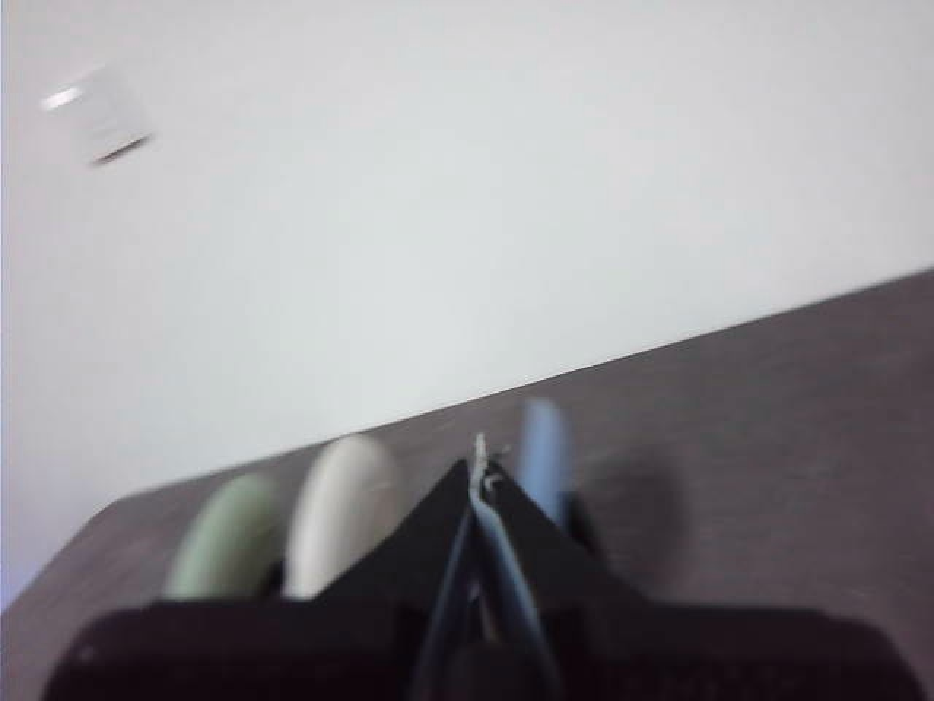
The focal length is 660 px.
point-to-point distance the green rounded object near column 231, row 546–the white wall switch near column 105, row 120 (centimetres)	57
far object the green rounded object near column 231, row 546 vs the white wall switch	white wall switch
